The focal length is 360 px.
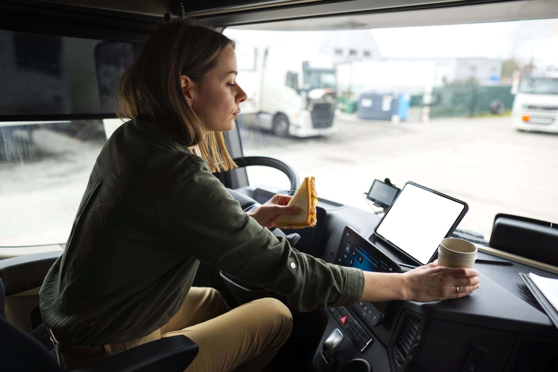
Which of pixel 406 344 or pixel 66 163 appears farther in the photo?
pixel 66 163

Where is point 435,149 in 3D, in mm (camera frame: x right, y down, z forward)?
(1224, -283, 2826)

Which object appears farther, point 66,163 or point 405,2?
point 66,163

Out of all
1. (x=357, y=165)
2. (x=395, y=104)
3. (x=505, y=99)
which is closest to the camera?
(x=505, y=99)

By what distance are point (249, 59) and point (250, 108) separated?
45cm

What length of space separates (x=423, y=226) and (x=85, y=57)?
1.78m

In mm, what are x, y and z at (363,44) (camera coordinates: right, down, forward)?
(838, -1401, 3580)

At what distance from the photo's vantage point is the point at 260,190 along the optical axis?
2.04m

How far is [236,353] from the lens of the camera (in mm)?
1238

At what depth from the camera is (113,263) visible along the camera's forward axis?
3.09 feet

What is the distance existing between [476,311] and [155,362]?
34.4 inches

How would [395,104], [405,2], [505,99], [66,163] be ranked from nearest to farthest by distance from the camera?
[405,2]
[505,99]
[66,163]
[395,104]

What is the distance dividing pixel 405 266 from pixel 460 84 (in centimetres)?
102

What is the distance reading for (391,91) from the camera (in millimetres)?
3939

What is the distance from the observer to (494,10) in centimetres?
124

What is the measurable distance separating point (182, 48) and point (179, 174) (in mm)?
399

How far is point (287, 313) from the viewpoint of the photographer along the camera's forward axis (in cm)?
140

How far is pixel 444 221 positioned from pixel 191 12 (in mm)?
1624

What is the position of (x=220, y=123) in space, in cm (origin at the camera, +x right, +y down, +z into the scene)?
(-18, -20, 112)

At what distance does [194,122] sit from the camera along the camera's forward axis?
105cm

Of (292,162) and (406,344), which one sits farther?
(292,162)

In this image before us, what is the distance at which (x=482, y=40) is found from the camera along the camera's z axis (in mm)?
1537

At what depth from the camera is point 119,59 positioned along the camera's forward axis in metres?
1.95
